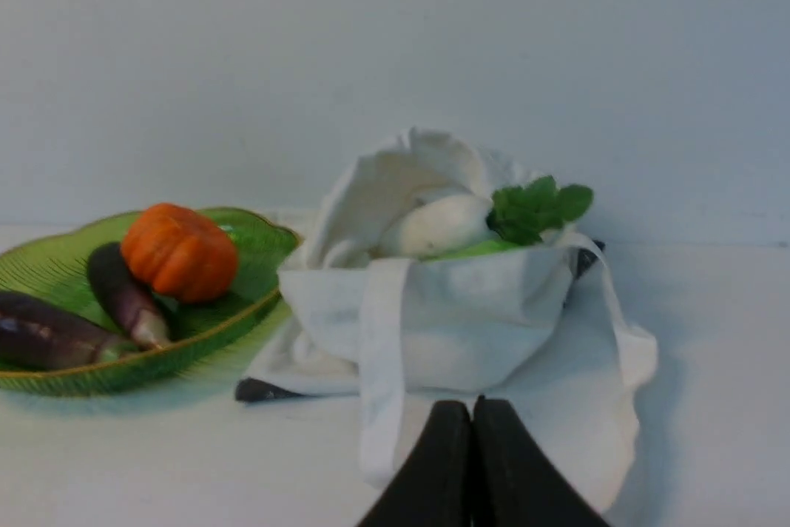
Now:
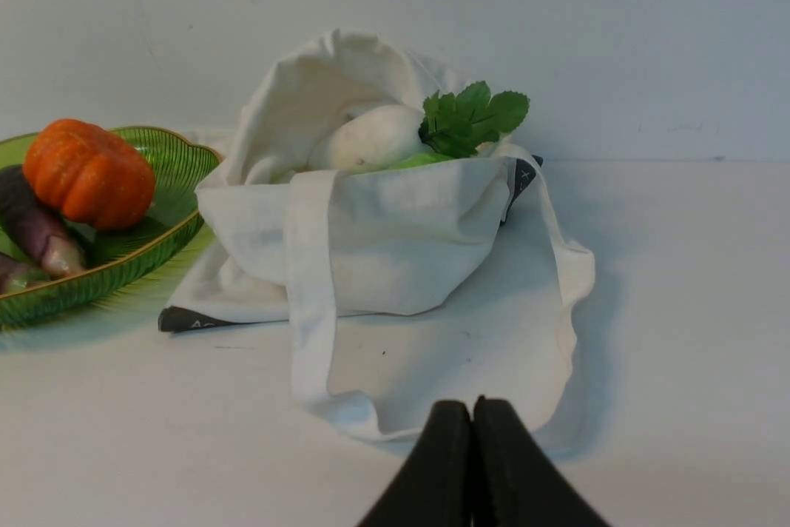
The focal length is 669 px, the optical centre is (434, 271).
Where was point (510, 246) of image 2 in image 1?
[572, 327]
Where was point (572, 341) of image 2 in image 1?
[634, 426]
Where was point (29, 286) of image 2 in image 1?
[120, 357]
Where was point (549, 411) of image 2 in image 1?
[613, 493]
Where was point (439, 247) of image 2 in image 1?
[502, 329]
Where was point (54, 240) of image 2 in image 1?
[143, 313]
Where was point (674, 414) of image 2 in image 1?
[741, 507]
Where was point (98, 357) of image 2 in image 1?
[179, 425]
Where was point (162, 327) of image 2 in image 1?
[238, 397]
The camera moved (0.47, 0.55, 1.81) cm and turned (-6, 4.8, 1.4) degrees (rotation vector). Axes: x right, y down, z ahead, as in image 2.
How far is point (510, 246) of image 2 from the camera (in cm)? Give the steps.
Same point in image 1: (572, 327)
Lens distortion: small
With the camera's turn undone = (572, 327) rotated by (6, -4.8, -1.4) degrees = (515, 254)
Shift in y = 254 - 246 = 8 px, too small to triangulate
Depth ≈ 46.8 cm
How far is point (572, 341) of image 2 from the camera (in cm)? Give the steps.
Same point in image 1: (634, 426)
Lens distortion: small
With the camera's turn undone = (634, 426) rotated by (6, -4.8, -1.4) degrees = (574, 347)
Shift in y = 347 - 341 = 6 px, too small to triangulate
Depth ≈ 36.7 cm
